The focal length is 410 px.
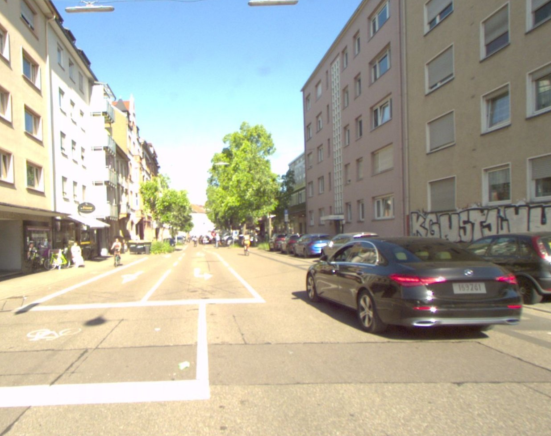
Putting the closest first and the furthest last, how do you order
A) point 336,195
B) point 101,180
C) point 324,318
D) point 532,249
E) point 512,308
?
1. point 512,308
2. point 324,318
3. point 532,249
4. point 101,180
5. point 336,195

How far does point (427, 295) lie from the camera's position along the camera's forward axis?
529 cm

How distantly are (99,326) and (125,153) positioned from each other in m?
39.1

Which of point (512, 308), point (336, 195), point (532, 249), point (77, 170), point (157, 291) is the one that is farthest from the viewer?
point (336, 195)

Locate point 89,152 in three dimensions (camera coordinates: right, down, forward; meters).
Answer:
(-14.50, -5.06, 29.28)

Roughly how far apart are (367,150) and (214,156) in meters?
38.8

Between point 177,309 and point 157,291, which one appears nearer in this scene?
point 177,309

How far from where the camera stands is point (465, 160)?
61.3 feet

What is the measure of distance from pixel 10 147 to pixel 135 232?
3474 cm

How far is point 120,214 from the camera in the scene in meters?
39.5

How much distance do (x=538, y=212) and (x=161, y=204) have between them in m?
31.1

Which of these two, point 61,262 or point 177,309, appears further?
point 61,262

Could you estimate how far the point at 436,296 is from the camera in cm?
511

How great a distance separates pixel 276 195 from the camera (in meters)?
44.3

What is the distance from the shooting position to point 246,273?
17.0m

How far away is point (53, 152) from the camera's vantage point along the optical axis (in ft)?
70.4

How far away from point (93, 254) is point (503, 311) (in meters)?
27.8

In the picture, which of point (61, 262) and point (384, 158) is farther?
point (384, 158)

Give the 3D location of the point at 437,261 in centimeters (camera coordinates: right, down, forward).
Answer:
(236, 70, 692)

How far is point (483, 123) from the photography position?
695 inches

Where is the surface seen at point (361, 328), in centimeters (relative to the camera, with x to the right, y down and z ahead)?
(135, 191, 735)

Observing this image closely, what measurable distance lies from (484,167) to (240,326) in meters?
13.7

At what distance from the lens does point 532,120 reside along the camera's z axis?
15286mm
